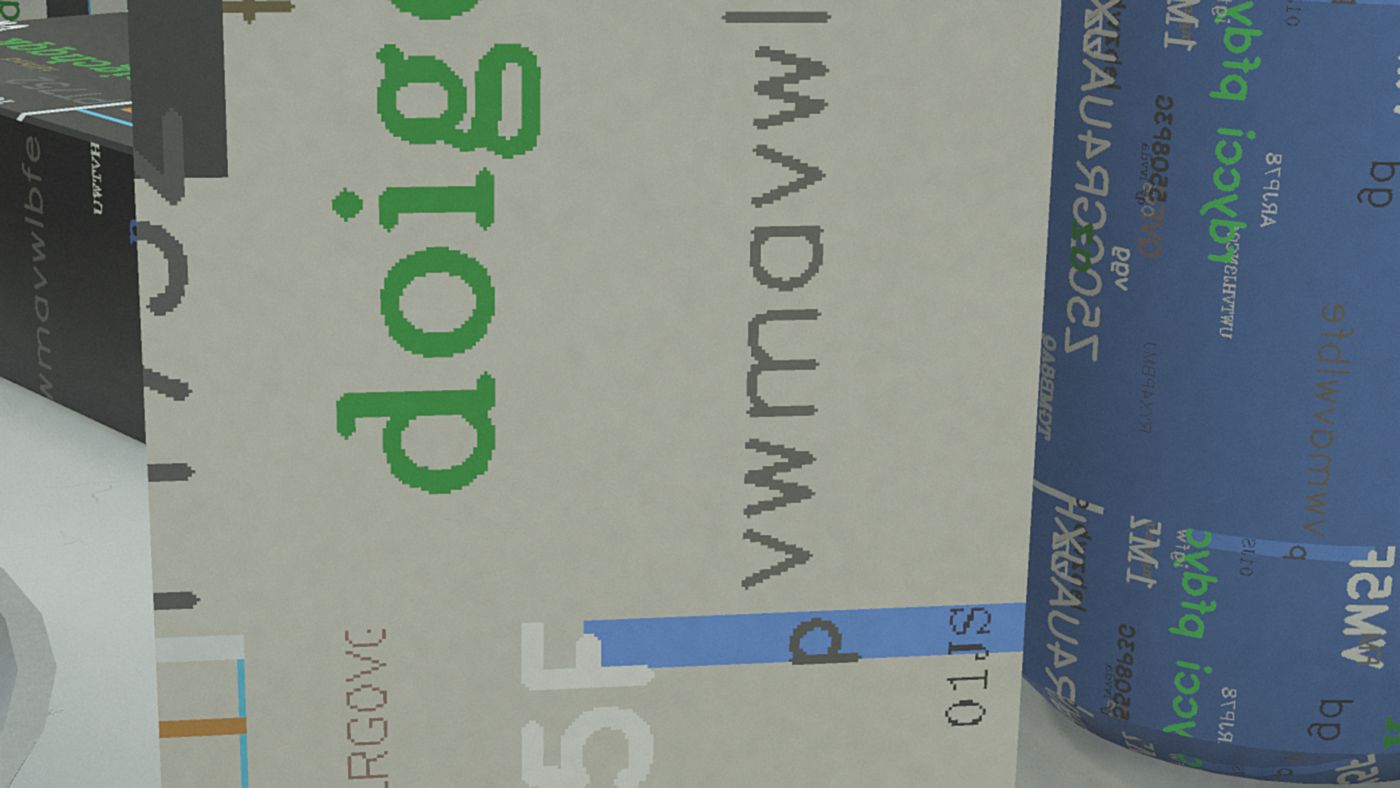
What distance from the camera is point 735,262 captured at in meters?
0.182

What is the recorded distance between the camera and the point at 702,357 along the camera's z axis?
183 mm

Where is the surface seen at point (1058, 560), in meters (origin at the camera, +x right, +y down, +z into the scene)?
(0.036, 0.017, 0.253)

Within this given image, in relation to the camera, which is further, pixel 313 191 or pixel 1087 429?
pixel 1087 429

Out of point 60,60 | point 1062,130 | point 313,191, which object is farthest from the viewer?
point 60,60

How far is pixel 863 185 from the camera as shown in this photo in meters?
0.182

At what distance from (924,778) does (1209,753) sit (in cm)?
6.2

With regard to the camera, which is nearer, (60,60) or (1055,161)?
(1055,161)

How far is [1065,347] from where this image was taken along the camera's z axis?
0.248m

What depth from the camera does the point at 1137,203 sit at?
23.8 cm

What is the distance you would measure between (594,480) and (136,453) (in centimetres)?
17.7

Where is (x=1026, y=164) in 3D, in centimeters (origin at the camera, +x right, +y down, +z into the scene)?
(2.4, -1.7, 18.3)

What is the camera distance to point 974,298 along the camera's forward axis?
0.186 meters

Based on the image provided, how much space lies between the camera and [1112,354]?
24.3 cm

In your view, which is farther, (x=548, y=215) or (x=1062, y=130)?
(x=1062, y=130)

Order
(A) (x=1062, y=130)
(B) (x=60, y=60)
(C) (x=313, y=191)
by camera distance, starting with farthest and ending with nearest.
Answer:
(B) (x=60, y=60) > (A) (x=1062, y=130) > (C) (x=313, y=191)

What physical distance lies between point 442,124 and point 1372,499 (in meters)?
0.105

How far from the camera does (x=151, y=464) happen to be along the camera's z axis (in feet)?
0.587

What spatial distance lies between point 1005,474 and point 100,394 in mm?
199

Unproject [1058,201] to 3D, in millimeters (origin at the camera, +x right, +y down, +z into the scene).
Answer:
(35, -19, 246)

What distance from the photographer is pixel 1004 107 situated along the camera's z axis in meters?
0.182

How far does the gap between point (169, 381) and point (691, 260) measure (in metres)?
0.038

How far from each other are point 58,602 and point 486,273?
0.433 feet
